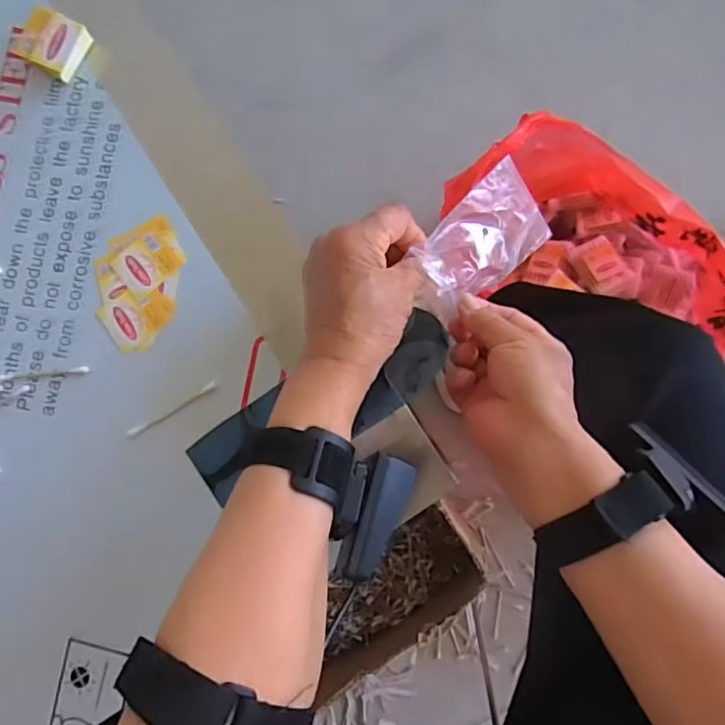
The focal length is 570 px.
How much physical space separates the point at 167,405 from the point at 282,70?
75.9cm

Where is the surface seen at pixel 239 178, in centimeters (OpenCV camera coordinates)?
(-8.9, -13.3, 41.1)

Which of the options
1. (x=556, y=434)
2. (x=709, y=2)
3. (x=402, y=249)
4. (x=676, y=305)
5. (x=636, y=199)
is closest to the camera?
(x=556, y=434)

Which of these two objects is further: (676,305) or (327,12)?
(327,12)

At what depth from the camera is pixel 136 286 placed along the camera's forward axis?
0.414 m

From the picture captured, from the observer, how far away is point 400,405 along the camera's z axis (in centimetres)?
38.5

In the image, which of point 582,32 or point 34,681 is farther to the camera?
point 582,32

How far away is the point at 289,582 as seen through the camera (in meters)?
0.253

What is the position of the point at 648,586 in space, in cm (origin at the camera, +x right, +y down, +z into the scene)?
(13.2, 10.4, 26.3)

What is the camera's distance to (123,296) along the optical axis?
0.415 metres

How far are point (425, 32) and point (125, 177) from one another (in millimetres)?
721

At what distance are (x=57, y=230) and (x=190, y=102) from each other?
139 millimetres

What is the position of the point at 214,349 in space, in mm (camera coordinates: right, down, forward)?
(-106, -9, 407)

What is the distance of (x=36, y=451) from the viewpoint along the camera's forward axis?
1.360ft

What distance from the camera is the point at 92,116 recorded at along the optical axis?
1.410 feet

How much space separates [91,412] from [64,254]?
0.121 m

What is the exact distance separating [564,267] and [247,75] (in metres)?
0.605

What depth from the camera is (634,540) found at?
0.273 metres

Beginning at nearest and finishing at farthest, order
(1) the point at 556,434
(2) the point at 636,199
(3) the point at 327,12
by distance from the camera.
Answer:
(1) the point at 556,434, (2) the point at 636,199, (3) the point at 327,12

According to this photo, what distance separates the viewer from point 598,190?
2.135 feet

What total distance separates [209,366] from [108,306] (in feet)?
0.290

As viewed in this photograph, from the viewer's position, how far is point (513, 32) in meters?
0.899
